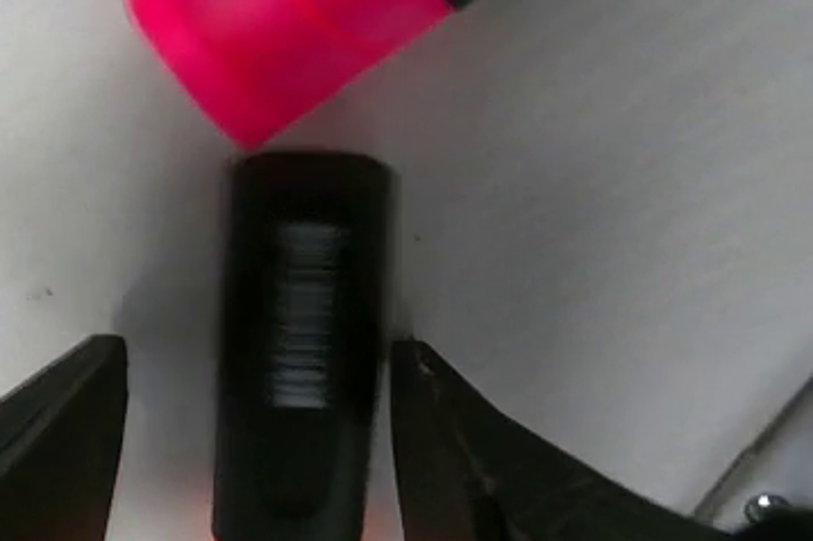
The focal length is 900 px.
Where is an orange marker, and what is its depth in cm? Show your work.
Location: (300, 330)
Opposite edges: (218, 404), (372, 414)
Apparent size = √((372 - 218)² + (414 - 404)²) = 154 px
True size ≈ 2.5 cm
Depth = focal length × true size / apparent size = 900 × 2.5 / 154 = 14.6 cm
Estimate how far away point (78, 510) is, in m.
0.12
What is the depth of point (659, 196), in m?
0.13
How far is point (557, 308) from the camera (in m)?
0.14
